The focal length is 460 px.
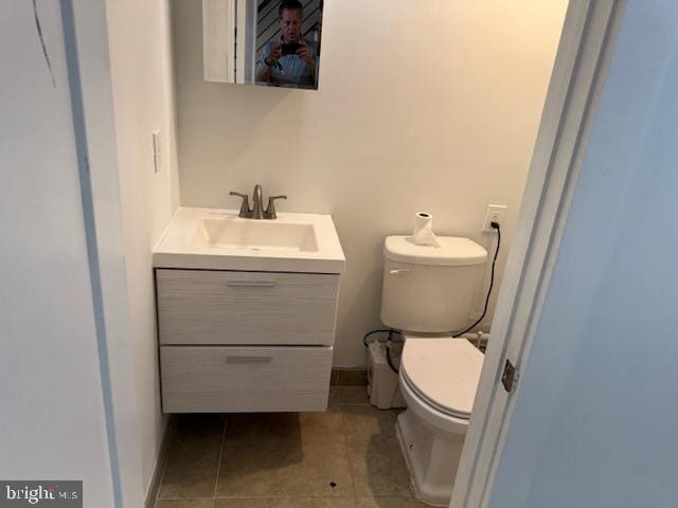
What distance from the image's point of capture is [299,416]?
1.94m

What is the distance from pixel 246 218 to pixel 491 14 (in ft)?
3.91

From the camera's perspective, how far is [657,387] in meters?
0.70

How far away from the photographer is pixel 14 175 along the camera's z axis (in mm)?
394

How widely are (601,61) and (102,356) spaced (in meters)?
0.71

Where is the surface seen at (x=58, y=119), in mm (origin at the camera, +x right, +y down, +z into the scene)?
(-276, -133, 449)

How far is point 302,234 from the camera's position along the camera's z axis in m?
1.79

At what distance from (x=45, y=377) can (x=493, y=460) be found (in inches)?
26.1

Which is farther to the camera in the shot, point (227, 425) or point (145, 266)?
point (227, 425)

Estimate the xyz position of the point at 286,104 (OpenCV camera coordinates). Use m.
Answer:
(-0.20, -0.57, 1.72)

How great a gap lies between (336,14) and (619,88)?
1.33m

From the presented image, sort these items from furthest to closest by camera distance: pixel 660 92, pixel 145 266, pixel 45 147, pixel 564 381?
pixel 145 266, pixel 564 381, pixel 660 92, pixel 45 147

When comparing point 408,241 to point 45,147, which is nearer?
point 45,147

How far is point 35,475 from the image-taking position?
1.56 ft

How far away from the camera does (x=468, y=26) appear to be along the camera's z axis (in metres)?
1.70

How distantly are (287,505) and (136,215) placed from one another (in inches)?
42.1

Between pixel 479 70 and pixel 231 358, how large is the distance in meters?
1.41

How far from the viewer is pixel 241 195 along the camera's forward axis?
5.77 ft

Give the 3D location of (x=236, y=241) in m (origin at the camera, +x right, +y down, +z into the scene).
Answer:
(-0.40, -0.05, 1.76)

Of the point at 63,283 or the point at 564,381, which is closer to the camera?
the point at 63,283

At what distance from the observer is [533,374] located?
672mm

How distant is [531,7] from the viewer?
5.57ft

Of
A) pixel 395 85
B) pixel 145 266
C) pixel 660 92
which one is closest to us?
pixel 660 92
